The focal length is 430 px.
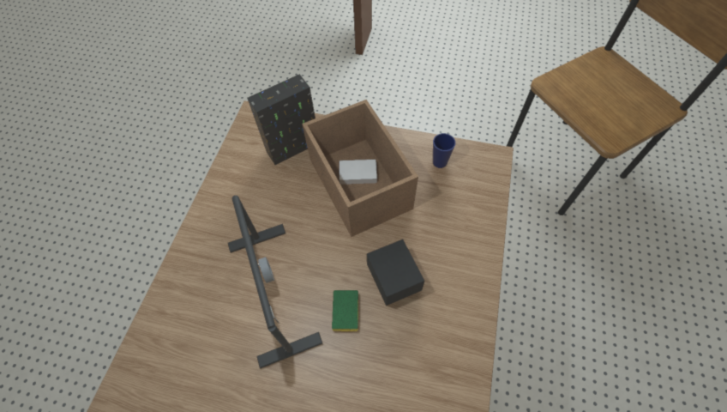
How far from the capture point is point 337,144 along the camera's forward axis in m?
1.340

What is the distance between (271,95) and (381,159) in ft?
1.219

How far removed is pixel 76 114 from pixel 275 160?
1614 millimetres

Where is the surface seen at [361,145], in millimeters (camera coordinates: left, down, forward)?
(7, -192, 1376)

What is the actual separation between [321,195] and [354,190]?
9.8 cm

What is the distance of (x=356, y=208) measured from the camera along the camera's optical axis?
43.11 inches

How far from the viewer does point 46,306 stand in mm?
1776

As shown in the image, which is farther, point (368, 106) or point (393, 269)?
point (368, 106)

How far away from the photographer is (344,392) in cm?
101.9

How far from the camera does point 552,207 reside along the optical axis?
1.953 meters

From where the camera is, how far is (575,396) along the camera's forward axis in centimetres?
156.6

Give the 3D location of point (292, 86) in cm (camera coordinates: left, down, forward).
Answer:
(19.2, -32.5, 117.9)

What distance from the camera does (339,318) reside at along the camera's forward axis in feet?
3.552

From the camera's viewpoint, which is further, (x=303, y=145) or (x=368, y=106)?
(x=303, y=145)

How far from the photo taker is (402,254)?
1109 millimetres

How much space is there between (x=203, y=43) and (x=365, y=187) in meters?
1.809

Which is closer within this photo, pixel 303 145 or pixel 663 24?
pixel 303 145
